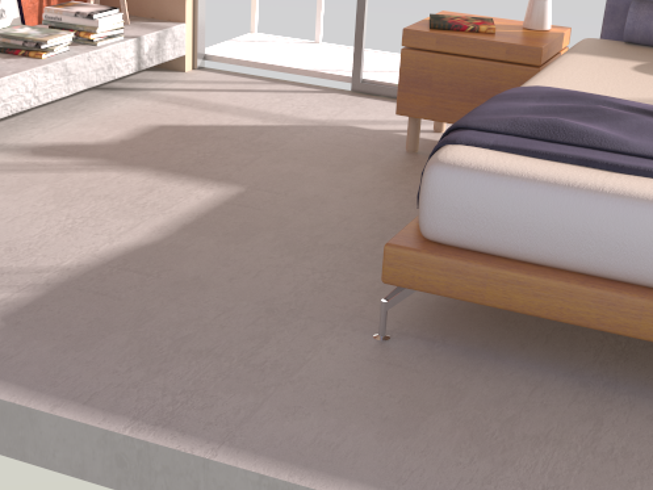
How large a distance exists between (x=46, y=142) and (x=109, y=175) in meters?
0.54

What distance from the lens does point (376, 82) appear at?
20.9 feet

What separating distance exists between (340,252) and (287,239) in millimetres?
220

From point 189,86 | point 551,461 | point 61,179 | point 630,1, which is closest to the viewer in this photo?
point 551,461

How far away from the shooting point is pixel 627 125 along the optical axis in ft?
12.1

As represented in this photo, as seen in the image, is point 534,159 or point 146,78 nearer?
point 534,159

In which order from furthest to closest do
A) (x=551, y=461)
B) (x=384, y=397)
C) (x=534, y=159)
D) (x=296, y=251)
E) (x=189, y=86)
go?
(x=189, y=86) > (x=296, y=251) > (x=534, y=159) > (x=384, y=397) > (x=551, y=461)

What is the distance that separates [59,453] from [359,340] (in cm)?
97

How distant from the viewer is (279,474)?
2781 millimetres

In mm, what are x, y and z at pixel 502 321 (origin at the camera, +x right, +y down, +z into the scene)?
(561, 243, 3700)

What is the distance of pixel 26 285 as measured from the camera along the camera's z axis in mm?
3743

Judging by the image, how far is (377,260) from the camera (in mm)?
4125

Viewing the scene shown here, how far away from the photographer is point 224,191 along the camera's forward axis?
15.5ft

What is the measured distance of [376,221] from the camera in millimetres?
4507

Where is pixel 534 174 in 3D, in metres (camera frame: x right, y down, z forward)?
(0.58, -0.20, 3.27)

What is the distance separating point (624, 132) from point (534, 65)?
143 cm

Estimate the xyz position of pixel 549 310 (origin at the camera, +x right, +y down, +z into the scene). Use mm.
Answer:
(629, 185, 3275)

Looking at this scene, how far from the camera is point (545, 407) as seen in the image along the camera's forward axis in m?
3.18

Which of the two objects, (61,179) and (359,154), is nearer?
(61,179)

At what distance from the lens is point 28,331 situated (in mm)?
3433

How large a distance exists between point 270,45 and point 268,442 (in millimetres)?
4486

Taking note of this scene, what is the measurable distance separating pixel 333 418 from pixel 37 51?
3155 millimetres

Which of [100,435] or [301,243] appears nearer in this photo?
[100,435]
